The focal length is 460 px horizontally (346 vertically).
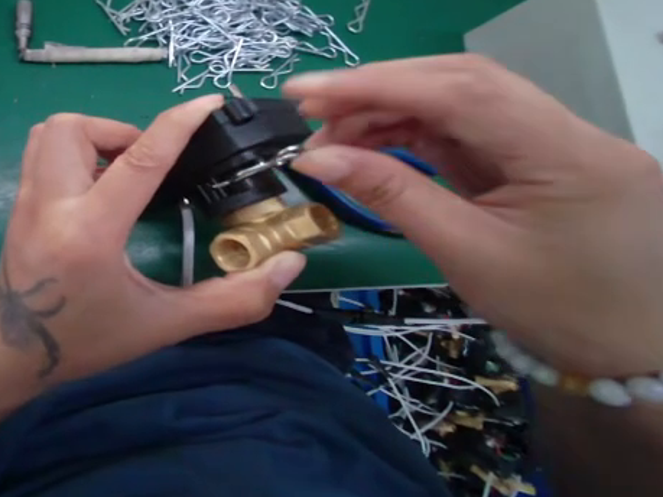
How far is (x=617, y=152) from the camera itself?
0.433 feet

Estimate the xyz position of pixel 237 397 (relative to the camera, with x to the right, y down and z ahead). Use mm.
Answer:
(-53, 107, 280)

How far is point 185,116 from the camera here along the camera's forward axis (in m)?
0.139

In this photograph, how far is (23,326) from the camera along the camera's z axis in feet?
0.445

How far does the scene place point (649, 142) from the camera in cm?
26.2

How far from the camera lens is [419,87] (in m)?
0.124

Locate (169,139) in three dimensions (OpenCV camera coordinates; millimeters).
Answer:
(-47, -44, 136)

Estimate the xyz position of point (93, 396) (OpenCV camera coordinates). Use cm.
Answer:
(-11.4, 10.0, 22.6)

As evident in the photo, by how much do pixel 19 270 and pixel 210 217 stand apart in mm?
72

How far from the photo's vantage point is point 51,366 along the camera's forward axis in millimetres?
144

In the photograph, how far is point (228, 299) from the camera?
14.9cm

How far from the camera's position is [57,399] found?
0.709 feet

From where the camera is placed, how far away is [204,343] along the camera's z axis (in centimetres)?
29.6
